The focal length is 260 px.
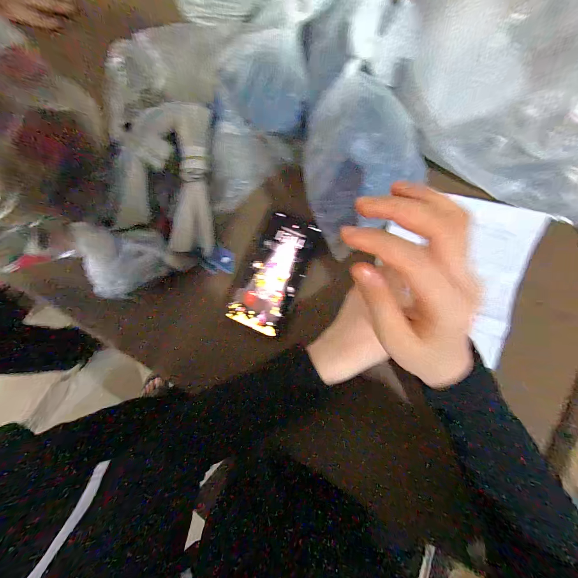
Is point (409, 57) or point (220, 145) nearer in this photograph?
point (409, 57)

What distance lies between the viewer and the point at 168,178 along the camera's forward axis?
0.325 metres

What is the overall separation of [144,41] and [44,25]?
1.004 ft

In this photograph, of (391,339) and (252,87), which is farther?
(252,87)

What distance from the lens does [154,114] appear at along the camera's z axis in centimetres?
32.4

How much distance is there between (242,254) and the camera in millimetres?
349

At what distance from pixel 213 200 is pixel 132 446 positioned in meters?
0.286

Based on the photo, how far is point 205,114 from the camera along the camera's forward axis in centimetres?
33.8

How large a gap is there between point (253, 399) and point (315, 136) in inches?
12.67

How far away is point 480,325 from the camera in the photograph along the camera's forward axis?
0.324 m

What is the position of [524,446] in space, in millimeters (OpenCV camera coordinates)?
(205, 138, 231)

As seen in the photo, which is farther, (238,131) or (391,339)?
(238,131)

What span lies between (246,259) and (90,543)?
0.957 ft

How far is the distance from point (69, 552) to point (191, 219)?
1.023 ft

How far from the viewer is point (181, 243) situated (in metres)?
0.330

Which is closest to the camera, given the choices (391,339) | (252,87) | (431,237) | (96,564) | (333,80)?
(431,237)

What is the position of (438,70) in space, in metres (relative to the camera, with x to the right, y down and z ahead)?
(0.140, -0.204, 0.248)

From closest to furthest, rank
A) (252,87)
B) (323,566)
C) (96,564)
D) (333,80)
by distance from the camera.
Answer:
1. (96,564)
2. (323,566)
3. (333,80)
4. (252,87)

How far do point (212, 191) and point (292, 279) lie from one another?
5.97 inches

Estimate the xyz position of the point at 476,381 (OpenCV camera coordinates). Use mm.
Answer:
(192, 95, 272)

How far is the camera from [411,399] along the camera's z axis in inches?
11.92

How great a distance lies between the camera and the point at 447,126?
267 mm

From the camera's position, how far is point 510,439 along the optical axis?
24.0 cm
